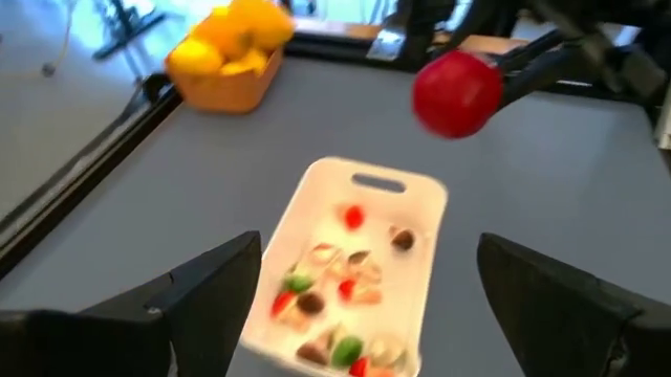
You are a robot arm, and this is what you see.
The surface at <514, 291> closer than the white tray at <346, 273>?
yes
The surface at <44, 53> nearer to the lens than the surface at <460, 229>?
no
Please verify whether the lens is less than 74 cm from the surface at <436, 292>.
yes
What's the depth to the surface at <240, 130>?
Close to 52.0 cm.
For this image, determine the depth of the surface at <609, 125>.
The depth is 50.3 cm.
Determine whether the surface at <247, 119> is located at a distance greater than 70 cm from the camera.
no
What's the distance between the white tray at <346, 273> and the surface at <460, 229>?
~14.6 cm
How far are the surface at <44, 53> and the surface at <247, 119> from each other?
Around 300.8 cm, point to point.
